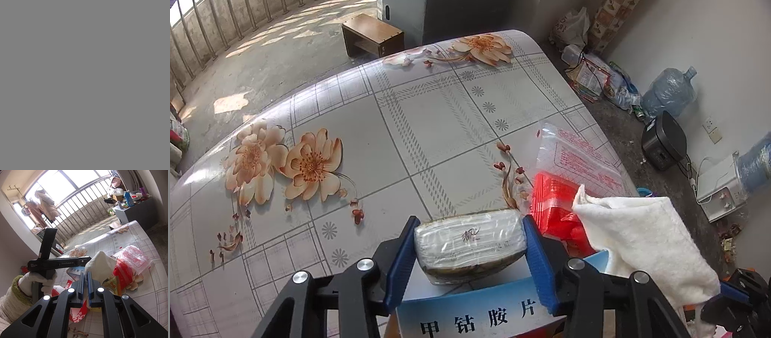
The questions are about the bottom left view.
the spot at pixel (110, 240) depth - 36.0 centimeters
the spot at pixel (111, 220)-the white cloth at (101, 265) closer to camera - The white cloth at (101, 265)
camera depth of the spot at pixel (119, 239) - 32.9 centimeters
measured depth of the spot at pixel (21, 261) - 125.0 centimeters
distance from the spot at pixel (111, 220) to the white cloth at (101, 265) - 189.6 centimeters
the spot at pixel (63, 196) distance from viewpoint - 185.4 centimeters
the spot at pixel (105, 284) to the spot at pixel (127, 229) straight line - 30.4 centimeters
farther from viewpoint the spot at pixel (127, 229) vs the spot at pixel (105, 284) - The spot at pixel (127, 229)
